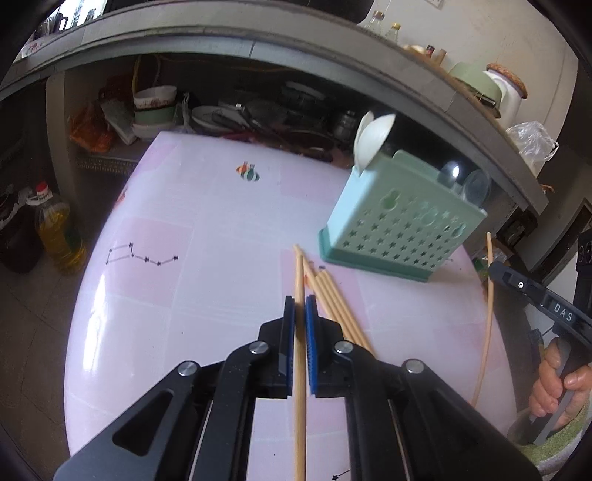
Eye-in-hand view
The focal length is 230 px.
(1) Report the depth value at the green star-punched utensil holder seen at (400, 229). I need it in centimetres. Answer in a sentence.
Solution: The camera is separated from the green star-punched utensil holder seen at (400, 229) by 23.4 centimetres.
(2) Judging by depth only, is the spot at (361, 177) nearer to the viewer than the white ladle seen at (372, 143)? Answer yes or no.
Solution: No.
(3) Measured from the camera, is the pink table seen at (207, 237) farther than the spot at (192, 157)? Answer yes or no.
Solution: No.
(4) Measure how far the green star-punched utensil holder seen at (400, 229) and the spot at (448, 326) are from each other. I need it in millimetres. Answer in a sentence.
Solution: Between the green star-punched utensil holder seen at (400, 229) and the spot at (448, 326), the distance is 168 millimetres.
